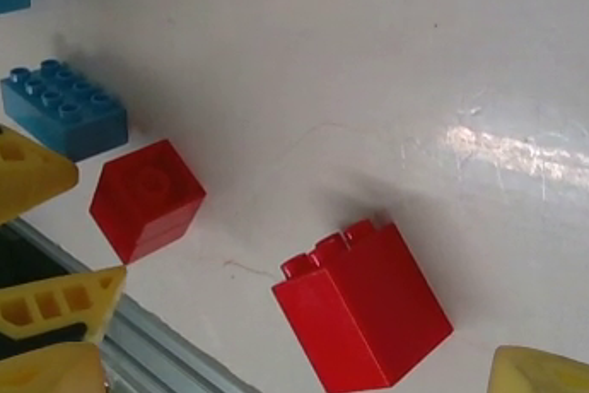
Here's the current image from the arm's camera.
Prompt: If a grasp were aimed at the exact centre of this view, on which side of the gripper would the blue brick near (x=64, y=110) be, left or right?
Response: Left

Prompt: After a horizontal mirror of the image, is the red lego near (x=361, y=306) found to the right or left of the blue brick near (x=64, y=110)?
Response: Left

Prompt: With y pointing up, when moving the mouse from the blue brick near (x=64, y=110) to the red lego near (x=361, y=306), is the vertical offset negative or positive?
Response: Negative

Prompt: To drag a selection box from the center of the red lego near (x=361, y=306) to the center of the blue brick near (x=64, y=110) in top-origin pixel coordinates, would the y displacement be negative or positive?
Response: Negative

